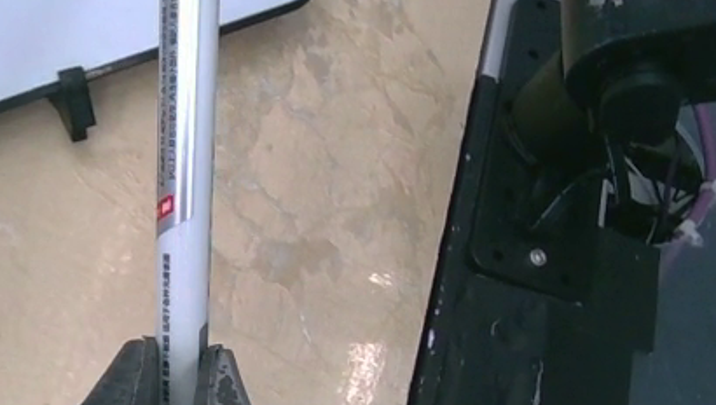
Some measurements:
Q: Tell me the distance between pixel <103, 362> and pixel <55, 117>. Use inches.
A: approx. 5.4 inches
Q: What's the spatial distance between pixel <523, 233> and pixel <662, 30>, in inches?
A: approx. 5.5 inches
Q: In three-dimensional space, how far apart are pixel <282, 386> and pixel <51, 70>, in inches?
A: approx. 7.8 inches
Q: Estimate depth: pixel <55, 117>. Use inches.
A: approx. 15.3 inches
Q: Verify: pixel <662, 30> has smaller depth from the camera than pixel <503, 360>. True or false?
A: true
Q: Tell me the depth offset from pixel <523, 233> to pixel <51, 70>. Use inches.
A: approx. -3.2 inches
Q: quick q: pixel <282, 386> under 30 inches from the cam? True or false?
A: true
